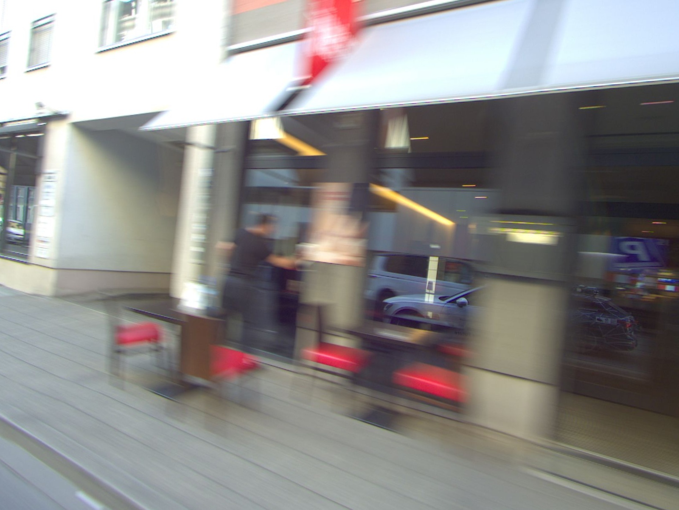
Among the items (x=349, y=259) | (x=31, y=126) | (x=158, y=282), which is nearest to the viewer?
(x=349, y=259)

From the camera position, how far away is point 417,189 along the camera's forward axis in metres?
9.68

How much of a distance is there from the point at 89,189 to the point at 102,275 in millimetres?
1589

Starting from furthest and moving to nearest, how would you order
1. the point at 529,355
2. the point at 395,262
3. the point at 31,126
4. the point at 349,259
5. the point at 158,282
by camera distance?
the point at 395,262, the point at 158,282, the point at 31,126, the point at 349,259, the point at 529,355

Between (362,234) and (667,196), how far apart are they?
650cm

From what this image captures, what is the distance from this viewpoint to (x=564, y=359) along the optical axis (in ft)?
11.6

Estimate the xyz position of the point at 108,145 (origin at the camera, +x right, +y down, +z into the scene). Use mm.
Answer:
(-4392, -2001, 7833)

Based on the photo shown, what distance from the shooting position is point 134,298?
7.93 m

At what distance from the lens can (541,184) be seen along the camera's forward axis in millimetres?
3545

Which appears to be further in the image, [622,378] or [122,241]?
[122,241]

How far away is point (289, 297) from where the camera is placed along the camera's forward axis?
5283 mm

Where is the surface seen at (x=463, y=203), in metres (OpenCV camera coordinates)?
(3.10, -1.25, 10.75)

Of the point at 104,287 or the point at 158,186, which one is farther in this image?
the point at 158,186

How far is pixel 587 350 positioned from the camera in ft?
21.8

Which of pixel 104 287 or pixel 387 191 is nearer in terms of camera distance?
pixel 104 287

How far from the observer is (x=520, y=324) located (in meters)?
3.55

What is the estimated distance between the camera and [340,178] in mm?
4453

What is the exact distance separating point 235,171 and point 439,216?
9591mm

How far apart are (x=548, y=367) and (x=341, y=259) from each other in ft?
6.94

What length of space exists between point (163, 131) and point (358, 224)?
6.94 ft

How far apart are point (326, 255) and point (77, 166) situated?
5657 mm

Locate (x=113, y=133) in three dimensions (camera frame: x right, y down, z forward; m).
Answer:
(-4.10, -2.12, 7.46)

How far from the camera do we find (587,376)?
645 centimetres
